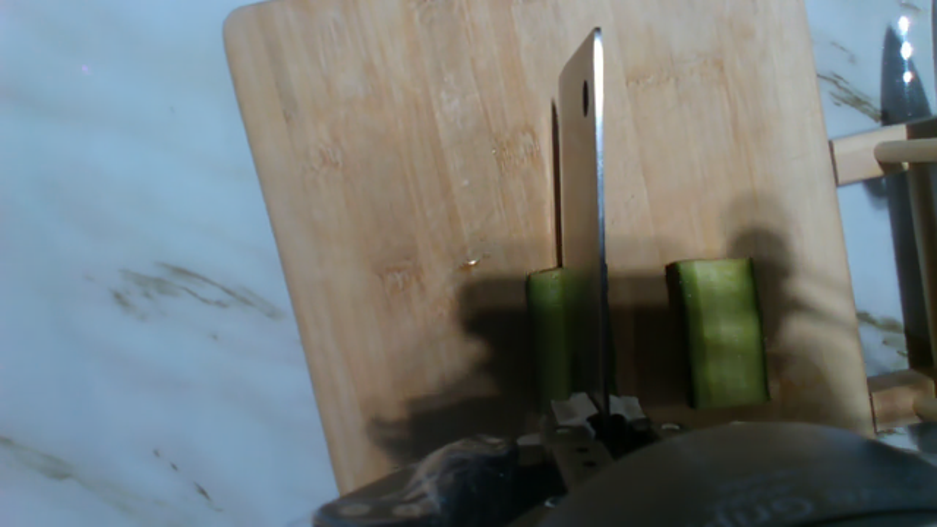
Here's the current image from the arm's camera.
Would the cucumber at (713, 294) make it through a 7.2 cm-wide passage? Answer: Yes
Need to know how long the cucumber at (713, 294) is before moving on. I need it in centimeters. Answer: 5.9
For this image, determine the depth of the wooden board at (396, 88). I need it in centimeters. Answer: 27.3
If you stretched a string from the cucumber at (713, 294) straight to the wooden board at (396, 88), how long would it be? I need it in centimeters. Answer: 15.3
